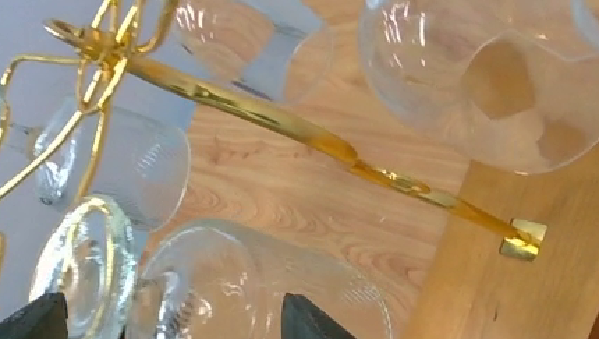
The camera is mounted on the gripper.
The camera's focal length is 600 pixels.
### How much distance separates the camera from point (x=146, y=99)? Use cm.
88.3

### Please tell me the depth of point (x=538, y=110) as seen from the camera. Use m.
0.217

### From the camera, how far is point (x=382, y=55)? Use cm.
21.3

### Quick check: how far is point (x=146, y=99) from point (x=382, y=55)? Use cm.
72.0

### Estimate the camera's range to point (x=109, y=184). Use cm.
32.9

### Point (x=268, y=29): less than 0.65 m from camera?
Yes.

